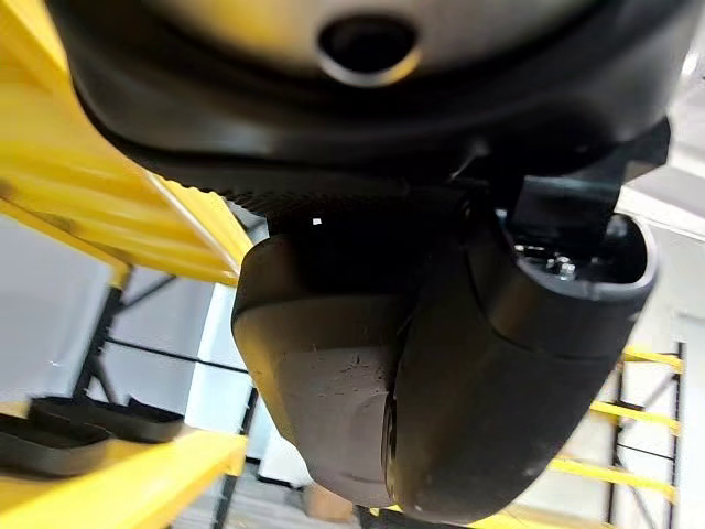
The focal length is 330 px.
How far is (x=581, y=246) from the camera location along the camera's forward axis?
0.06m

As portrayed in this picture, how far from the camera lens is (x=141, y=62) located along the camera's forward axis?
4.8 centimetres

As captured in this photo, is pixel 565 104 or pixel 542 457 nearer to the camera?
pixel 565 104

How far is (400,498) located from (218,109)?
4.02 inches

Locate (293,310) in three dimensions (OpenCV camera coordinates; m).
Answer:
(-0.017, 0.007, 0.082)

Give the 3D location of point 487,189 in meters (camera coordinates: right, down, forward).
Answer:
(0.023, -0.017, 0.063)

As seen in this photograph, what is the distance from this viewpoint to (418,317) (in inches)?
2.97

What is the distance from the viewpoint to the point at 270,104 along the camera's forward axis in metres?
0.05

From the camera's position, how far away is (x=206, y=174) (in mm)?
62

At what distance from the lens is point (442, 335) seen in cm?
6.9

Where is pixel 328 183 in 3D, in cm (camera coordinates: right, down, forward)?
(-0.7, -1.8, 6.2)

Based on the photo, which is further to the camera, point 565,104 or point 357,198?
point 357,198

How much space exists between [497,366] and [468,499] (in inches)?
1.76

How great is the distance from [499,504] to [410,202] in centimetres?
7.9

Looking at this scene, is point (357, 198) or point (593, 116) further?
point (357, 198)

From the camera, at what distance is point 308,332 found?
8.4 cm

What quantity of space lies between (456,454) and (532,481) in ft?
0.07

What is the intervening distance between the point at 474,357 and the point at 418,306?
0.055 ft

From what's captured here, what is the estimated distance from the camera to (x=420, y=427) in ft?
0.27

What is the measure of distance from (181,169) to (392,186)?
0.04 m

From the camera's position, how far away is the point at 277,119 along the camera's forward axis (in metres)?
0.05
